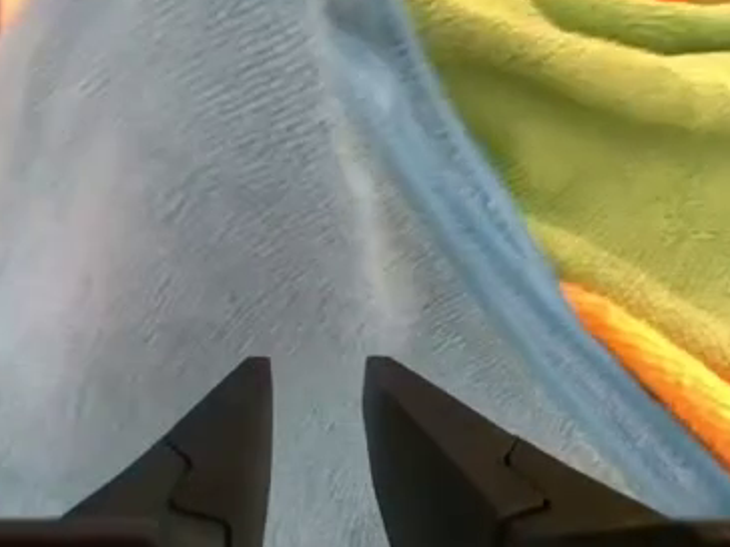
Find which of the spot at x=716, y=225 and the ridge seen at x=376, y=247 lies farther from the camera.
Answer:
The spot at x=716, y=225.
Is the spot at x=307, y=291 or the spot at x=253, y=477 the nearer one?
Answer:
The spot at x=253, y=477.
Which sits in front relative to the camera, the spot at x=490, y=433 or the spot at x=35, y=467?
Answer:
The spot at x=490, y=433.
